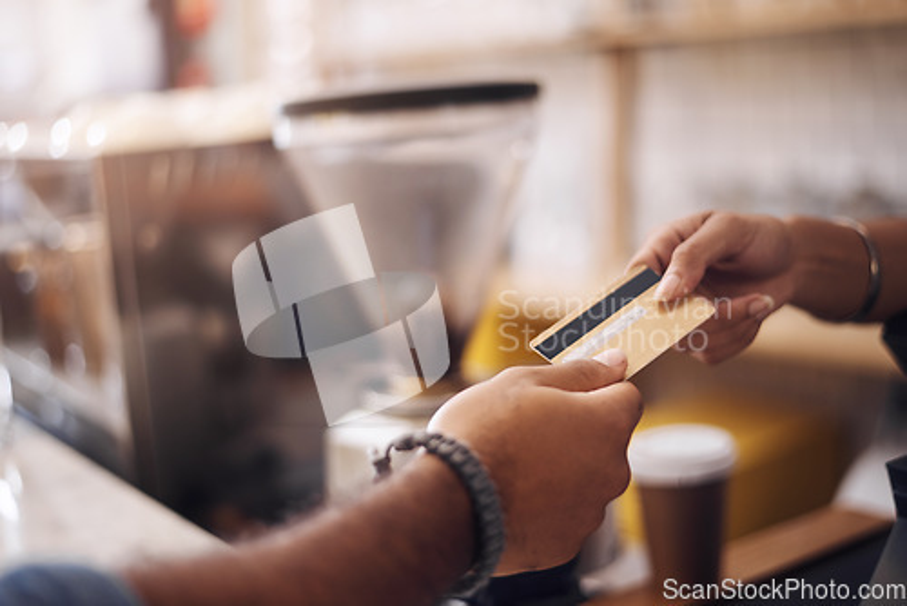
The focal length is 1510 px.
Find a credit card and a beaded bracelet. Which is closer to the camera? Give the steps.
Credit card: at (624, 323), depth ≈ 85.0 cm
Beaded bracelet: at (477, 499), depth ≈ 74.1 cm
Depths: 74.1 < 85.0
Answer: beaded bracelet
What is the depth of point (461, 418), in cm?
77.8
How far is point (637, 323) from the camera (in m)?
0.850
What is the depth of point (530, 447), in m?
0.771
